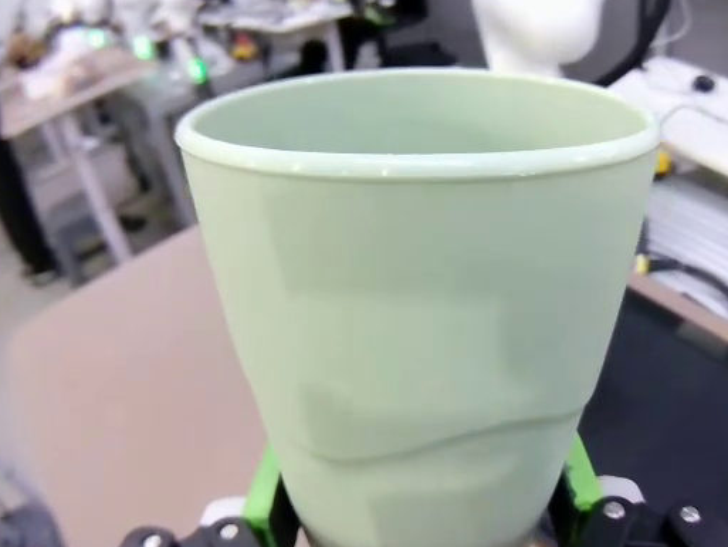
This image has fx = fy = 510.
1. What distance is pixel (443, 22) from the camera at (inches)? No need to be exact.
135
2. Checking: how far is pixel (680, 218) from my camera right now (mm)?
807
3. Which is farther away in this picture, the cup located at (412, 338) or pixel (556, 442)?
pixel (556, 442)
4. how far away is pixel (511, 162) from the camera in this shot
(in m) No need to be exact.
0.06
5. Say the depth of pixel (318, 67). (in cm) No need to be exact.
256
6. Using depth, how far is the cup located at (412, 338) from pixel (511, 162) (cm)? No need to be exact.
3
